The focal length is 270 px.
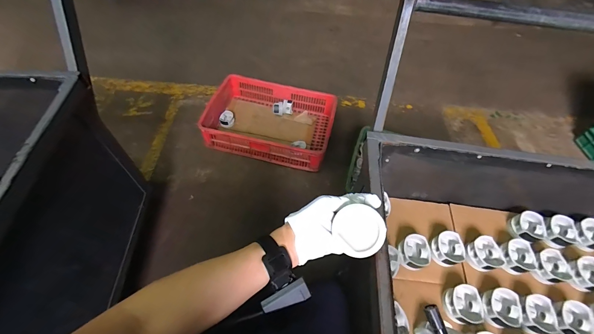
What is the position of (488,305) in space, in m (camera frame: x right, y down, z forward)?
(0.428, 0.310, 0.604)

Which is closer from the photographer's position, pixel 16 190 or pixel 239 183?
pixel 16 190

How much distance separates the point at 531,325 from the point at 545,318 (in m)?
0.042

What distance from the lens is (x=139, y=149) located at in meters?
1.371

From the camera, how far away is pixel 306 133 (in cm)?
147.4

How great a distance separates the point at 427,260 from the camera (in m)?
0.651

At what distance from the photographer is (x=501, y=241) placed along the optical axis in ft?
2.319

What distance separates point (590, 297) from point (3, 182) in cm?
122.8

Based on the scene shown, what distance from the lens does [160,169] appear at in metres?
1.229

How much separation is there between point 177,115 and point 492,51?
2454 millimetres

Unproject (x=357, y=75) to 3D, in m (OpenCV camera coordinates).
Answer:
(0.579, -0.880, 2.607)

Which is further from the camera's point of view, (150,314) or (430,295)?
(430,295)

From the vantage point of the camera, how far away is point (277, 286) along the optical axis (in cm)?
37.8

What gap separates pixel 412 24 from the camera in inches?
68.49

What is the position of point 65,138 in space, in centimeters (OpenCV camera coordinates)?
(-46.1, -5.6, 53.8)

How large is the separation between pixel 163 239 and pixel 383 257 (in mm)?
937

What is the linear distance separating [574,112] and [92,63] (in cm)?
327.0

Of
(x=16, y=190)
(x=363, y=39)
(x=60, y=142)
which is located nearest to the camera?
(x=16, y=190)

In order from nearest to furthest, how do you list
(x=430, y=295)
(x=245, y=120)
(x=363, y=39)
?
(x=430, y=295)
(x=245, y=120)
(x=363, y=39)

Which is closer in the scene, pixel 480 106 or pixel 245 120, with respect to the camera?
pixel 245 120

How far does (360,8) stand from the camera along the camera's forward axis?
7.524ft

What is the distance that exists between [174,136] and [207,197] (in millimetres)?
369

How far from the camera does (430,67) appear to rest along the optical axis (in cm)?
175.7
